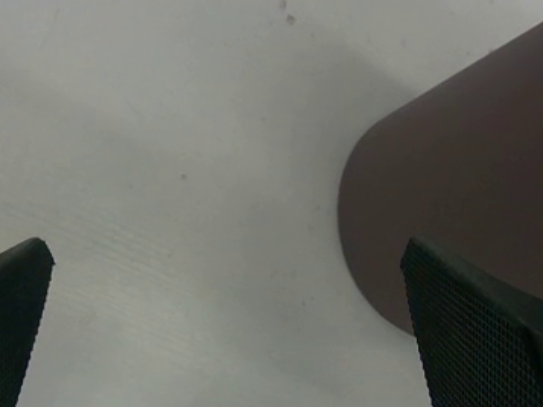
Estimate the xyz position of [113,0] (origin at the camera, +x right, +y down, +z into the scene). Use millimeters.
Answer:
(-88, -113, 323)

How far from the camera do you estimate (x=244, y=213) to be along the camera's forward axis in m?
0.34

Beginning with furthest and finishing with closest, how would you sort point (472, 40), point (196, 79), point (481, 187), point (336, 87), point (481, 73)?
point (472, 40) → point (336, 87) → point (196, 79) → point (481, 73) → point (481, 187)

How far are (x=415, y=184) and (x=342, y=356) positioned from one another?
0.377 ft

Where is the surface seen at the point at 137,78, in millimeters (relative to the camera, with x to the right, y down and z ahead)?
(-74, -69, 322)

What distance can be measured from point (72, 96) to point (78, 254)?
0.271 feet

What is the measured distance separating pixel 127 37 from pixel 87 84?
37 millimetres

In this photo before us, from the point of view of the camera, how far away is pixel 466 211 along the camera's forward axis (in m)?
0.27

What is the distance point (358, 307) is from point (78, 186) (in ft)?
0.58

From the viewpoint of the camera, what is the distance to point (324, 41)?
0.38 metres

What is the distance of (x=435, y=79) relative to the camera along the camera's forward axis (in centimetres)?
42.3

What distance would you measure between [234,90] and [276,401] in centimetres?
17.8

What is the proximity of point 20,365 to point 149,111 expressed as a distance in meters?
0.20

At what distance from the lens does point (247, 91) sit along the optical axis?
1.153 feet

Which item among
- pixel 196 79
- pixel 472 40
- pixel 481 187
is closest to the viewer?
pixel 481 187

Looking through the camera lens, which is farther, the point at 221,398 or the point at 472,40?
the point at 472,40

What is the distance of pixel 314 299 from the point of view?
0.35 m

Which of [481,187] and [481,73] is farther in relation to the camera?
[481,73]

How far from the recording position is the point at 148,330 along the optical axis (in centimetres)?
30.1

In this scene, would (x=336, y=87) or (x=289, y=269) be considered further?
(x=336, y=87)

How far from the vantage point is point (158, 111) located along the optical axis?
324 mm

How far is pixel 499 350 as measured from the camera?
84 mm

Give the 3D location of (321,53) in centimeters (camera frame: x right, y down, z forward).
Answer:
(3.2, -9.7, 38.1)
